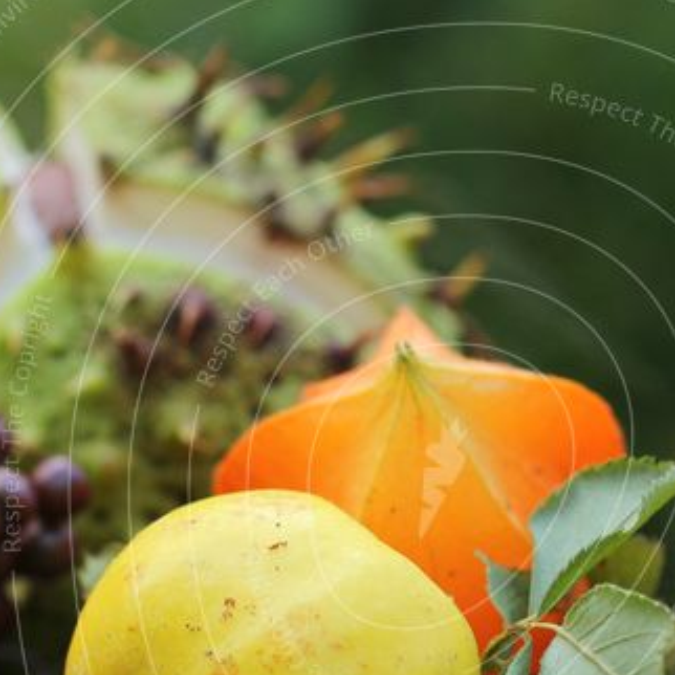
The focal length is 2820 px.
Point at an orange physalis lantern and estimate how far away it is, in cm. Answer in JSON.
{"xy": [432, 453], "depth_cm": 24.5}
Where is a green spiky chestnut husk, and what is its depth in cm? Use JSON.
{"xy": [89, 288], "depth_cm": 28.4}
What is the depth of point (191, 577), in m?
0.227
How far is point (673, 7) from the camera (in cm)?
33.3
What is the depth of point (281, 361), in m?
0.286
